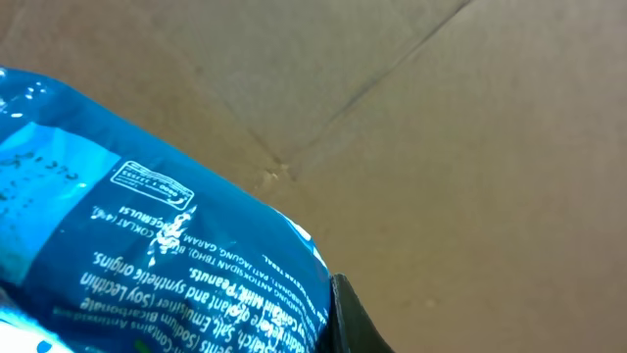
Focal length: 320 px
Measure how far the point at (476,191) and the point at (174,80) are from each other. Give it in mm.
Best guess: 200 mm.
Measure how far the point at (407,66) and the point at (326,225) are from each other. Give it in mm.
Best guess: 116 mm.
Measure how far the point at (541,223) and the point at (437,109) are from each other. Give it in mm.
Best guess: 129 mm.
